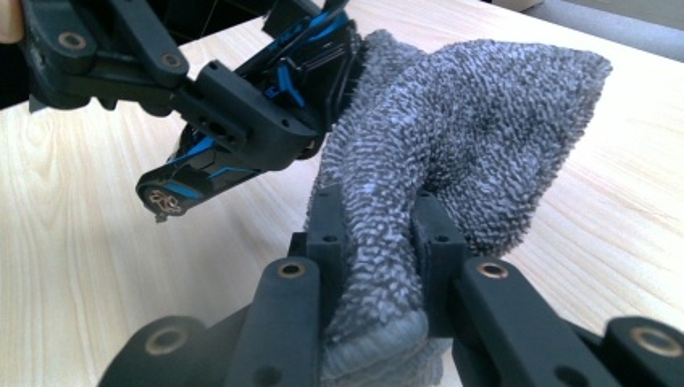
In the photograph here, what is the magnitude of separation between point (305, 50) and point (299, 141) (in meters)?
0.043

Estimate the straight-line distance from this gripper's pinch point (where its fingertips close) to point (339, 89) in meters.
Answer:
0.047

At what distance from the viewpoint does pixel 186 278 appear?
22.5 centimetres

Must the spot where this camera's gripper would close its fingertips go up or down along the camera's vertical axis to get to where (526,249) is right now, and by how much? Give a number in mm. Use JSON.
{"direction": "down", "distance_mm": 28}

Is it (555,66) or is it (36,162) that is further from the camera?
(36,162)

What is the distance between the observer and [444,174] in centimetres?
10.6

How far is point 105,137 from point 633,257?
17.12 inches

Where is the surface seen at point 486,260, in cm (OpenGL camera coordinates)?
(3.1, -1.4, -7.4)

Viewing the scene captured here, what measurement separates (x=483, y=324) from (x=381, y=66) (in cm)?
10.2

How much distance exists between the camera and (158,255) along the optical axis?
239 mm

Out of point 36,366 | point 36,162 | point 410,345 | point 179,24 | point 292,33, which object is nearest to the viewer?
point 410,345

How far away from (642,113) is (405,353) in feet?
1.055

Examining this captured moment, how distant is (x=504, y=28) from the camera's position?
0.397m

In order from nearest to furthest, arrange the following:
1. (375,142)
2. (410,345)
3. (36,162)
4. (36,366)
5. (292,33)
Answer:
1. (410,345)
2. (375,142)
3. (292,33)
4. (36,366)
5. (36,162)

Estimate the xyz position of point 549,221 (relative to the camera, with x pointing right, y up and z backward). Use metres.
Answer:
(0.133, -0.018, -0.223)

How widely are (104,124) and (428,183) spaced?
37.5 cm

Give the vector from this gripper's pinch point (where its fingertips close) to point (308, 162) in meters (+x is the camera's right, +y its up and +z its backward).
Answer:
(-0.035, 0.032, -0.172)

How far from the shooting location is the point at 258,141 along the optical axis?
0.114 meters

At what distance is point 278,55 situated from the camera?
0.141 m

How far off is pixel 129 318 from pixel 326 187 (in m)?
0.182

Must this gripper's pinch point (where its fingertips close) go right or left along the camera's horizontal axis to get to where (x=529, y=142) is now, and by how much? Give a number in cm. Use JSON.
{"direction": "right", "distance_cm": 4.5}

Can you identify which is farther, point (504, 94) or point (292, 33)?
point (292, 33)

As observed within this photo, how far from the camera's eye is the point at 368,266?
76mm

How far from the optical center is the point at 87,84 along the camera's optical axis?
0.296ft

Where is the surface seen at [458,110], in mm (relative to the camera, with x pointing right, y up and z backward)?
(34, 24, -100)

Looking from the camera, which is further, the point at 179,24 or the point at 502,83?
the point at 179,24

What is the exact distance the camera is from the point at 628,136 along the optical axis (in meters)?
0.264
